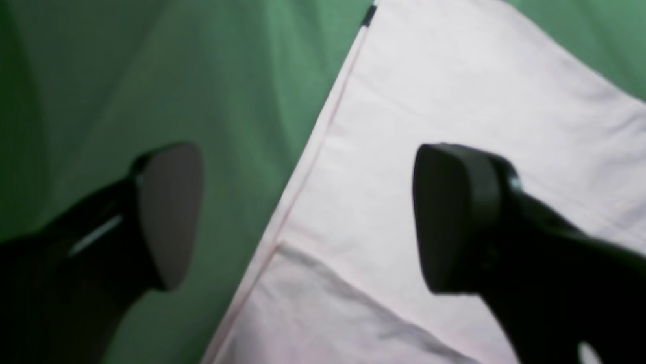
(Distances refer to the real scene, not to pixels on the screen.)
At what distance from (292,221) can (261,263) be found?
33mm

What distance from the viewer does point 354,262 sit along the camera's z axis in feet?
0.781

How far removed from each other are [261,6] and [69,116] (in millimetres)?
146

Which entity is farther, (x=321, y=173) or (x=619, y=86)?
(x=619, y=86)

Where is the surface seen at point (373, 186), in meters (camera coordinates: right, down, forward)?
(0.036, 0.004, 0.252)

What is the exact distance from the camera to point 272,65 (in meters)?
0.247

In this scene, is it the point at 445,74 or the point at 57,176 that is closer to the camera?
the point at 57,176

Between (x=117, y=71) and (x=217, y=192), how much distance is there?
98mm

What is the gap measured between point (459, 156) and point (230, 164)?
0.174 metres

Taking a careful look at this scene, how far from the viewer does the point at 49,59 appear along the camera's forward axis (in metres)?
0.208

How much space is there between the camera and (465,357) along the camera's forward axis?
0.813 ft

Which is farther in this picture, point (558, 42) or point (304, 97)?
point (558, 42)

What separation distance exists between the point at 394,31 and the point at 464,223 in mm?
241

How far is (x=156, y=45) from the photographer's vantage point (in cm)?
22.7

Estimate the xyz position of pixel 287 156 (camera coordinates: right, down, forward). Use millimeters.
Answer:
(-24, -17, 239)

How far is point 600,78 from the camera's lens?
335 mm

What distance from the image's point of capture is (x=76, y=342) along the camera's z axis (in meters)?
0.062

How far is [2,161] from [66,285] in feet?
0.639

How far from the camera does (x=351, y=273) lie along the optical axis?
0.236m

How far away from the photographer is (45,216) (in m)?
0.194

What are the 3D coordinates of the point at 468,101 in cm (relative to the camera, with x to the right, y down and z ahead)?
(11.6, -6.5, 28.8)
